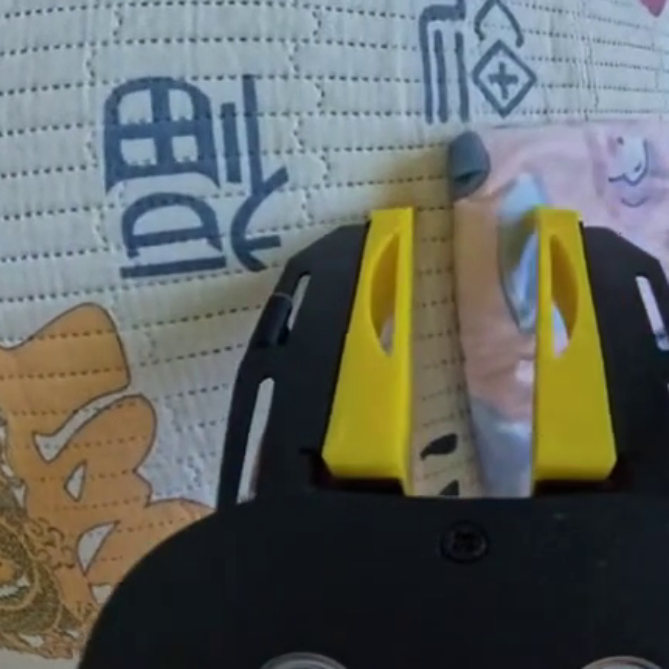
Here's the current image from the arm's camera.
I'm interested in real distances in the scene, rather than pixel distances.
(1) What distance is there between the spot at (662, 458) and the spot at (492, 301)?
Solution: 0.114 m
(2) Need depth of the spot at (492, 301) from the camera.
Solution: 0.165 m
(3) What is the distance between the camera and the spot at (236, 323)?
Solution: 0.159 m
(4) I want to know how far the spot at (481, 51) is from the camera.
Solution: 0.148 m
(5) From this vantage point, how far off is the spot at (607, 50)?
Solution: 0.163 m
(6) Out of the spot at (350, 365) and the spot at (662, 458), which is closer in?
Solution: the spot at (662, 458)
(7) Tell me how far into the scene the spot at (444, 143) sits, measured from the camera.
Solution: 0.157 m
